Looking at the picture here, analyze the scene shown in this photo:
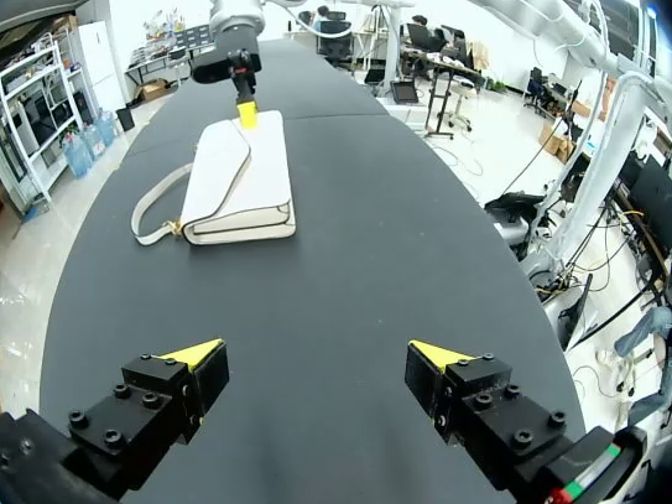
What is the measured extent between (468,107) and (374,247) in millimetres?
4009

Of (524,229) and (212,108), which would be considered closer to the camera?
(212,108)

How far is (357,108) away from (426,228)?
431 millimetres

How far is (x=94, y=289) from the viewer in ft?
0.808

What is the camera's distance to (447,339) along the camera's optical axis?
0.243 m

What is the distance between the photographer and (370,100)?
64.9 centimetres

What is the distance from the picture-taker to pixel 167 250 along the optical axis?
0.295 metres

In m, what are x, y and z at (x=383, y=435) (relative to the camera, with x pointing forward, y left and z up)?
(0.185, -0.044, -0.158)

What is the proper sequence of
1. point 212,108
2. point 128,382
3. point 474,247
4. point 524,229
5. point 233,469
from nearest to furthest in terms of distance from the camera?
1. point 128,382
2. point 233,469
3. point 474,247
4. point 212,108
5. point 524,229

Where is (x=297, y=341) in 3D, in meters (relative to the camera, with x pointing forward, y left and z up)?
(0.238, 0.036, -0.085)

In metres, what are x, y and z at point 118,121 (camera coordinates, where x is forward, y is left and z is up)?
(2.409, 3.048, 1.897)

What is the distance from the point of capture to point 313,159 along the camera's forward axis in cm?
43.2

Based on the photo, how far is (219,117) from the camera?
57.5 cm

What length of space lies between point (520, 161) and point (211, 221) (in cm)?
307.2

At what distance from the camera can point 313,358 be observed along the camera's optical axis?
228 mm

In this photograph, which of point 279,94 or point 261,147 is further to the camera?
point 279,94

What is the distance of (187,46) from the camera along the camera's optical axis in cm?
312.7

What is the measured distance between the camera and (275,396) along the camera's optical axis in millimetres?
202

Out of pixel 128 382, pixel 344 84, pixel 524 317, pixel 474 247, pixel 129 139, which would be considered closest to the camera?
pixel 128 382

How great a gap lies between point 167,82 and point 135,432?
19.312ft

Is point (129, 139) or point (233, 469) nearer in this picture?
point (233, 469)

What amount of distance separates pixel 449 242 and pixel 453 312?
104mm

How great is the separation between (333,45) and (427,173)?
4055 millimetres
